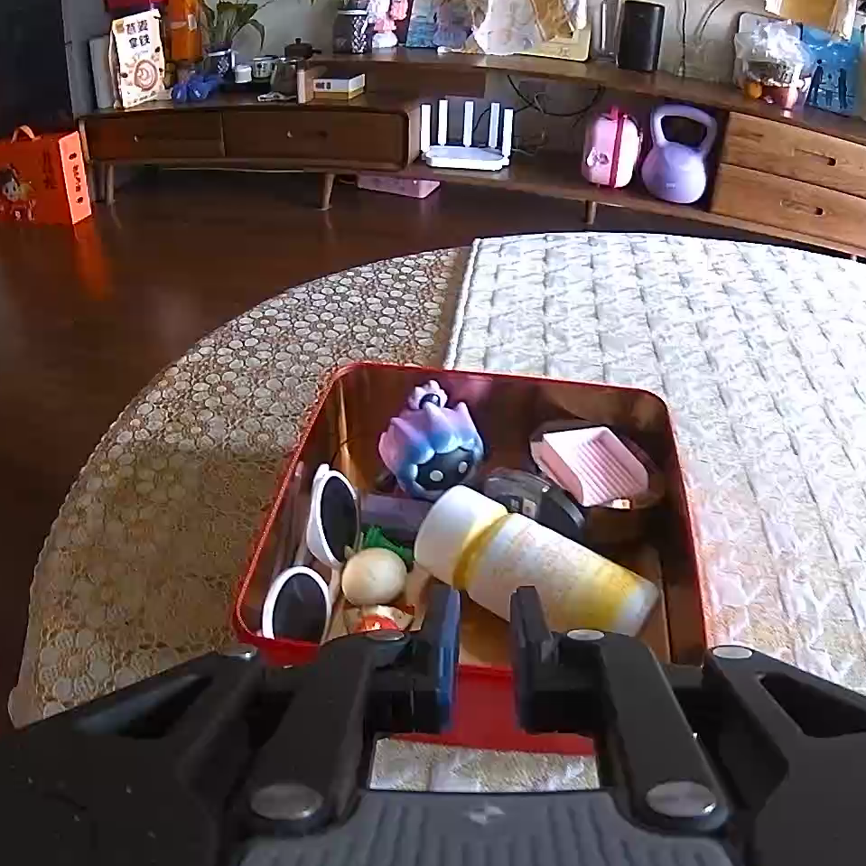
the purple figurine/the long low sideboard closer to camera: purple figurine
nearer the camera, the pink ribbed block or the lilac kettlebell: pink ribbed block
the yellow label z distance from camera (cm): 28
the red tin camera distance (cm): 30
